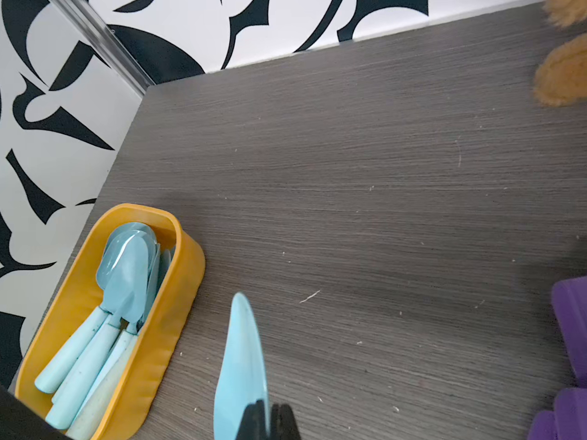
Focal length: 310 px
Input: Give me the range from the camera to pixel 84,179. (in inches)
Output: About 22.2in
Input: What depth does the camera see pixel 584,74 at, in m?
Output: About 0.275m
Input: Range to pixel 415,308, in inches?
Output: About 10.5in
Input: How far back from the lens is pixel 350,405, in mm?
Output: About 249mm
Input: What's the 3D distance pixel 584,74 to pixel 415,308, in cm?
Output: About 22.3cm
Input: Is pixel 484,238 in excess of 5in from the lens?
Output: Yes
